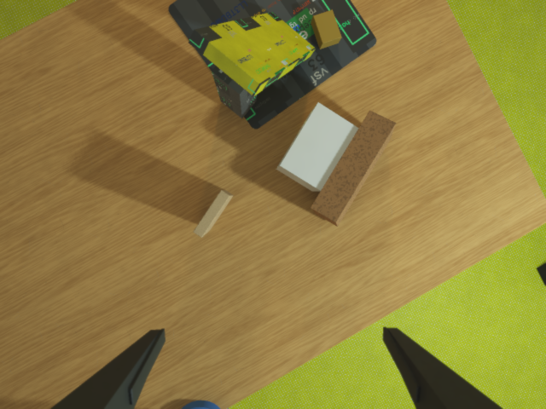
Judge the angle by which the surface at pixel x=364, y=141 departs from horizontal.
19 deg

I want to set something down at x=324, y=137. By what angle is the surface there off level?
0 deg

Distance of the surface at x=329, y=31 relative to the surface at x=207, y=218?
36.4 centimeters

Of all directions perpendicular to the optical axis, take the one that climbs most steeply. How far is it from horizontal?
4 deg

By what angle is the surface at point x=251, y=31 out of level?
51 deg

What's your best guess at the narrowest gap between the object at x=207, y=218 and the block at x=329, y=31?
28.7 centimeters

